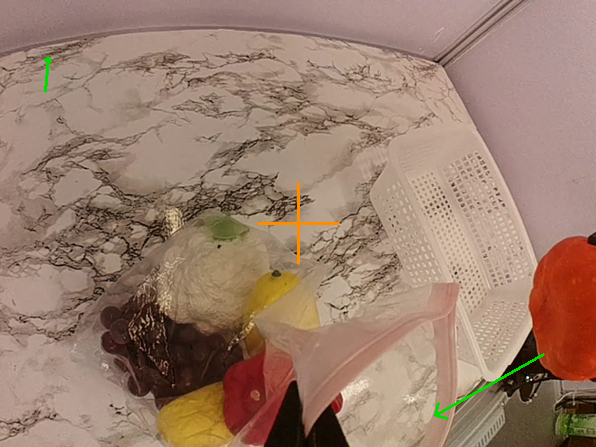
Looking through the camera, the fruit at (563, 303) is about 0.105 m away.
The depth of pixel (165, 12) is 0.373 m.
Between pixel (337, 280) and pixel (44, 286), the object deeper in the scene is pixel (337, 280).
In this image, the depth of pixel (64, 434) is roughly 0.205 m.
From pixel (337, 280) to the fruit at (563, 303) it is 0.296 m.
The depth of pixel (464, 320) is 0.327 m.
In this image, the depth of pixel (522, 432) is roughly 0.484 m.
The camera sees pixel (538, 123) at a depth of 0.583 m.
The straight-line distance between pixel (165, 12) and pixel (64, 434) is 0.566 m.
